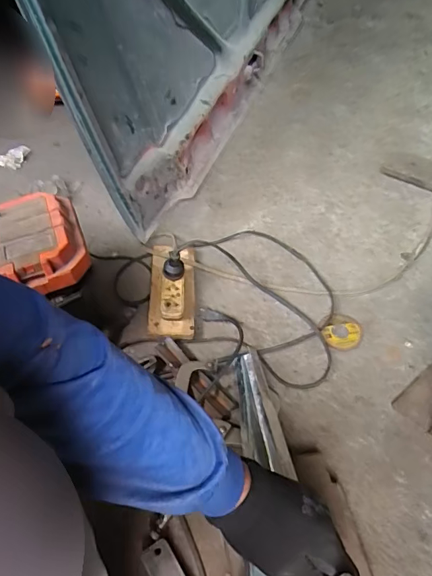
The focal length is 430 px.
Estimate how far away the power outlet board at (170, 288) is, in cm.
78.0
